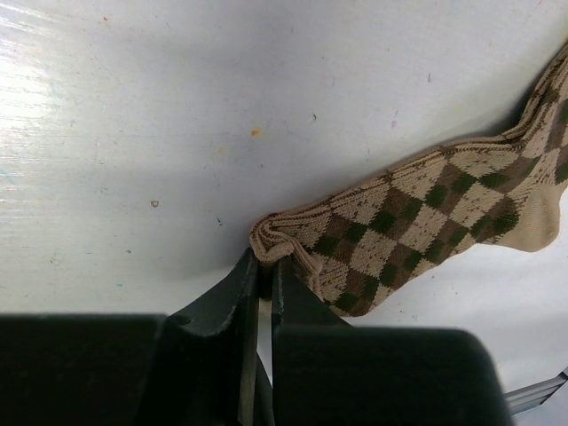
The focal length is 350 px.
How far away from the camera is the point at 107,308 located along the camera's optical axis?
142 millimetres

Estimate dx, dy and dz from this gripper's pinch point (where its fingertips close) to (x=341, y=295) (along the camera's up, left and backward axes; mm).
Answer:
(-23, -35, -24)

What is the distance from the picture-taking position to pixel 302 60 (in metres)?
0.112

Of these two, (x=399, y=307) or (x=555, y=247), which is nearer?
(x=399, y=307)

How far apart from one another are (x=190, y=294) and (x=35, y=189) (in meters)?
0.073

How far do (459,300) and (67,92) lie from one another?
26.5 centimetres

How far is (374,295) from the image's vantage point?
0.593 feet

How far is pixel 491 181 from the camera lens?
163mm

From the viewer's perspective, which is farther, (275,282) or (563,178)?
(563,178)

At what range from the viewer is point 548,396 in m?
0.561

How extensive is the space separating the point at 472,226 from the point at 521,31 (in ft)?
0.304

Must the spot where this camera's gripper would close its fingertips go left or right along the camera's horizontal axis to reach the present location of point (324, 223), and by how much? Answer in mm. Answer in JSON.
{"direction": "right", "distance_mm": 24}

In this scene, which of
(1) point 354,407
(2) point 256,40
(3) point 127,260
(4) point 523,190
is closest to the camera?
(1) point 354,407

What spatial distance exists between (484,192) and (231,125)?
0.128 m

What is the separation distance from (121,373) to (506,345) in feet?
1.374

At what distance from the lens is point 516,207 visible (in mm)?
182

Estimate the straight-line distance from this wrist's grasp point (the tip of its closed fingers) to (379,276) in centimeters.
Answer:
6.3

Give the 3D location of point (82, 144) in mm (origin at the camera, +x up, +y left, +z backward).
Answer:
(21, 60, -103)

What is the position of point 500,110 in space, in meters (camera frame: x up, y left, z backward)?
(0.047, -0.098, -0.156)

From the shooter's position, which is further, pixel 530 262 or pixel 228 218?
pixel 530 262

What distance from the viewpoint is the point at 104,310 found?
0.465 ft

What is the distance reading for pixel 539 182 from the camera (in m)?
0.178

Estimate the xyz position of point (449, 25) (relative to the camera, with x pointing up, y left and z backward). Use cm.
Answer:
(6.8, -6.0, -12.3)

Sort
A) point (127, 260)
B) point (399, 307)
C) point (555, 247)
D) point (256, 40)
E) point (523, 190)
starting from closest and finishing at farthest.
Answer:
point (256, 40) → point (127, 260) → point (523, 190) → point (399, 307) → point (555, 247)

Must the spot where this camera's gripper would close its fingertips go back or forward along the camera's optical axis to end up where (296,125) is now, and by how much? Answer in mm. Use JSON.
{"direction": "back", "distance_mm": 25}

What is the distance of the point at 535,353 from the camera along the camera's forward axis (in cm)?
40.6

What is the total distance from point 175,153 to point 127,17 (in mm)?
41
